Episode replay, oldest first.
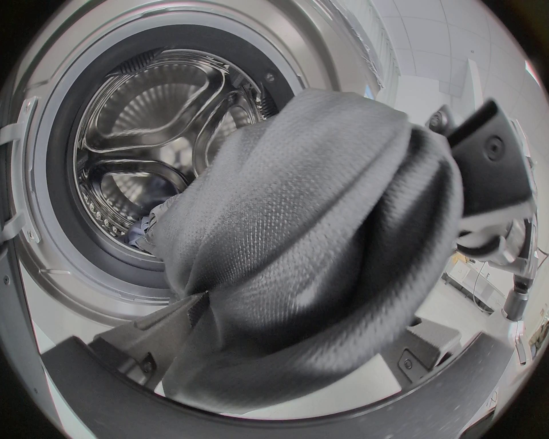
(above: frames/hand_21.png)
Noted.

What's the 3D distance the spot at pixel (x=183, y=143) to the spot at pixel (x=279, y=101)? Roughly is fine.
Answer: 266 mm
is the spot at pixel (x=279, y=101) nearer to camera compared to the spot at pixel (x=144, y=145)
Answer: Yes
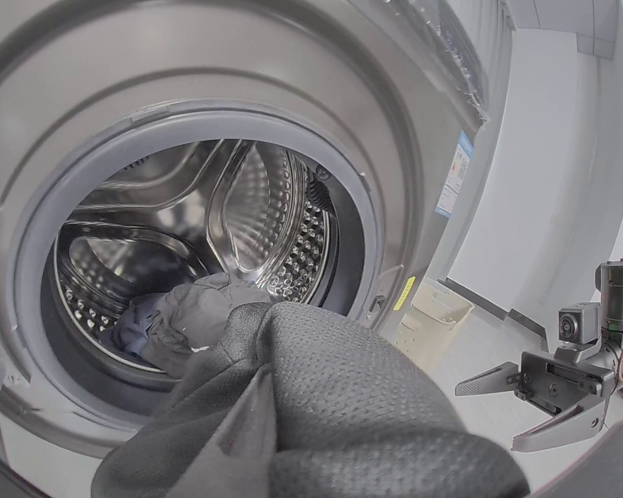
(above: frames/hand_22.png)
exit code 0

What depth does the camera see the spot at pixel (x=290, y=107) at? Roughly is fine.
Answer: 133 mm
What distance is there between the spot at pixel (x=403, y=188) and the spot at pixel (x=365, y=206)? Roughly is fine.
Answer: 61 mm
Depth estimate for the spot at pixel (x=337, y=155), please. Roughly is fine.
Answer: 166 mm
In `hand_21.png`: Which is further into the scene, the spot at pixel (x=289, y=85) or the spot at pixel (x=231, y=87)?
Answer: The spot at pixel (x=231, y=87)
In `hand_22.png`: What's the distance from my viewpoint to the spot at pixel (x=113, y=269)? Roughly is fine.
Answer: 357 mm
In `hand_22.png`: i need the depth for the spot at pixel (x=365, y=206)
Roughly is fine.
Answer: 207 mm
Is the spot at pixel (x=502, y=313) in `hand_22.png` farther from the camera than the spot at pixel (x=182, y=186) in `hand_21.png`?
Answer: Yes
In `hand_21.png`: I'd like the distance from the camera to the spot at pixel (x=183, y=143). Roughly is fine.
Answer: 300 mm
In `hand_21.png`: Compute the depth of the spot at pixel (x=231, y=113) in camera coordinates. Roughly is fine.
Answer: 361 mm
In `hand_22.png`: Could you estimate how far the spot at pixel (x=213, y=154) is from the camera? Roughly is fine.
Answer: 366 mm
